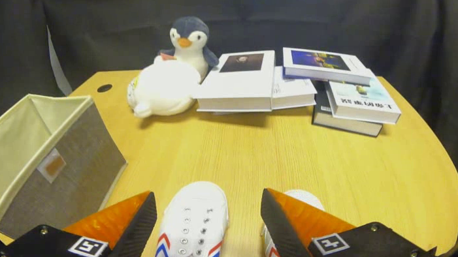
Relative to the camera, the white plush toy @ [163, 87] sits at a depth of 46 cm.
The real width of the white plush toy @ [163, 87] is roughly 17 cm.
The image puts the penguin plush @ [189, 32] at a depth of 51 cm.
